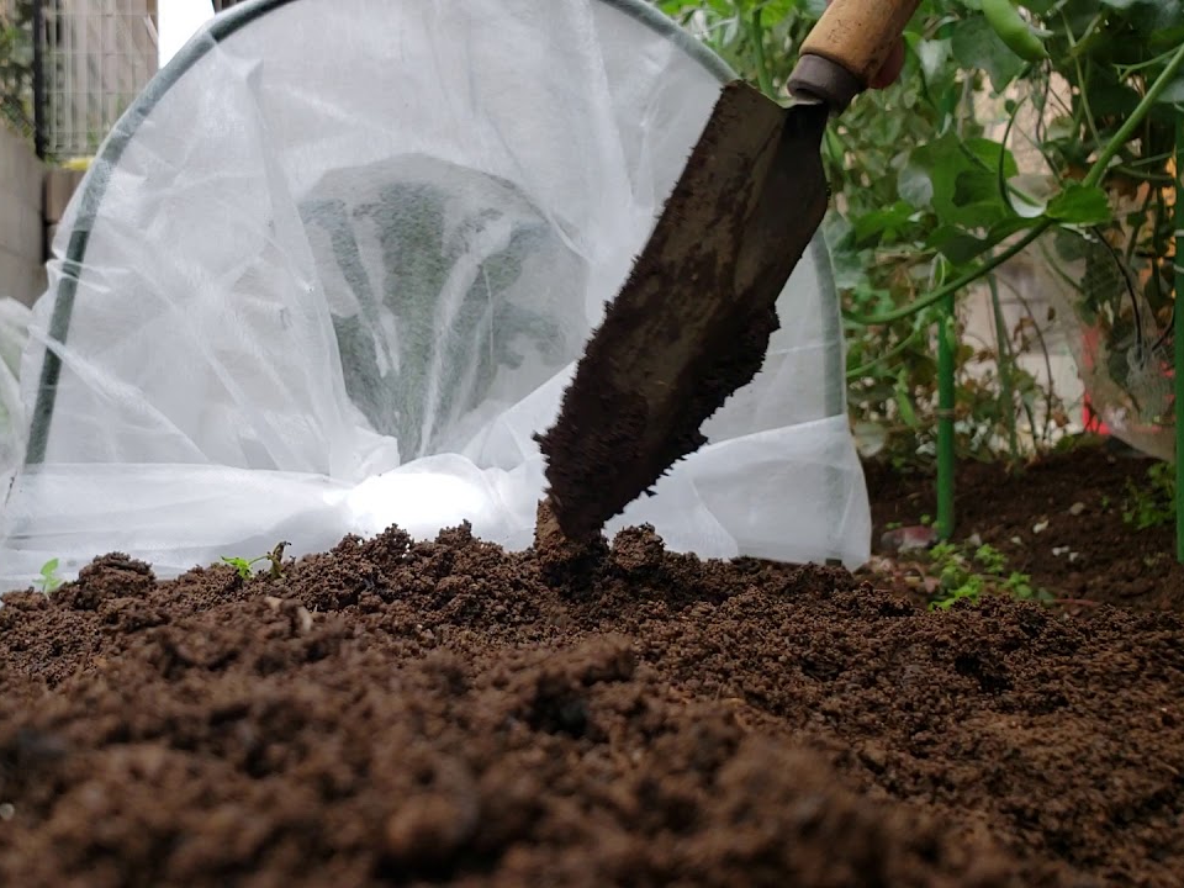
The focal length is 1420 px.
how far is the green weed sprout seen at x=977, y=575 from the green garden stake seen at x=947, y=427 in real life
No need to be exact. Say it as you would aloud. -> one hundred sixty-two millimetres
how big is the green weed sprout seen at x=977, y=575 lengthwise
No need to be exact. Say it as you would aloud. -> ninety-three millimetres
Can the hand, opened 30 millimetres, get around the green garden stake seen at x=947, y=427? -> yes
